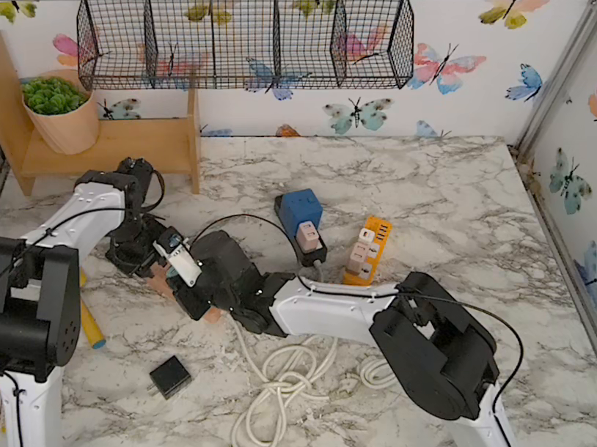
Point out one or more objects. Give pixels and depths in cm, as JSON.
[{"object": "black plug adapter", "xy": [169, 376], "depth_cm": 88.6}, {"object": "black wire basket", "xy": [354, 27], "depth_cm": 100.1}, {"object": "potted green plant", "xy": [61, 106], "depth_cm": 103.1}, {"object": "pink plug adapter", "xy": [308, 239], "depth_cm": 98.8}]
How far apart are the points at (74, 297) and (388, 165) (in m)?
0.827
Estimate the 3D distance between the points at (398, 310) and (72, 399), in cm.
55.6
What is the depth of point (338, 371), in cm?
91.4
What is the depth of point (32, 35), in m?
1.045
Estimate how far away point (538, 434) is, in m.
0.851
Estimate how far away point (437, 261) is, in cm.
104.6
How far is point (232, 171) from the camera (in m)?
1.193
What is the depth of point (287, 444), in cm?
83.9
